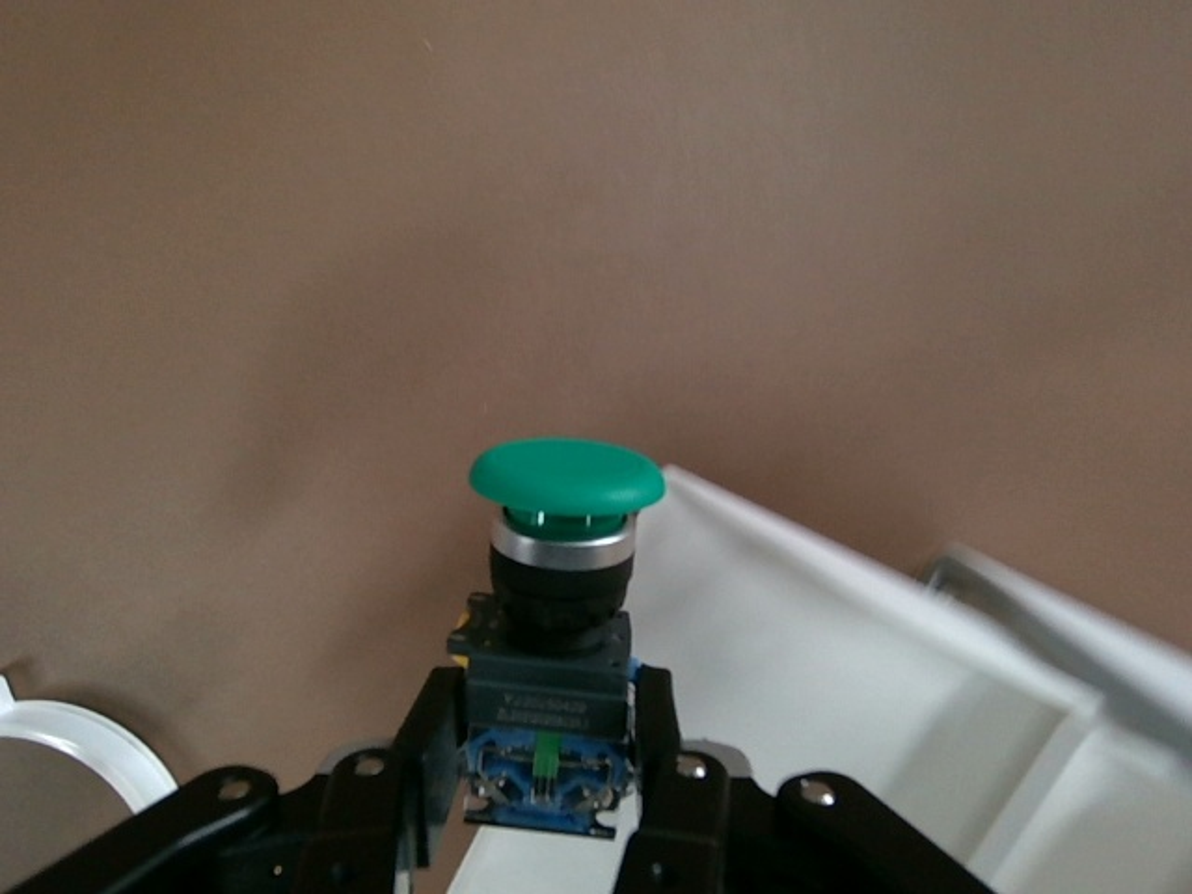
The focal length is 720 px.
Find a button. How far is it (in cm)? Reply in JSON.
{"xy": [563, 475], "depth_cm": 14.5}
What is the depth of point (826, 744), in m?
0.303
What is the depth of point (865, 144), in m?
0.314
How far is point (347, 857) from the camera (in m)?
0.090
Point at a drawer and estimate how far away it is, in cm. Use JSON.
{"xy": [839, 636], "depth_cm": 30.8}
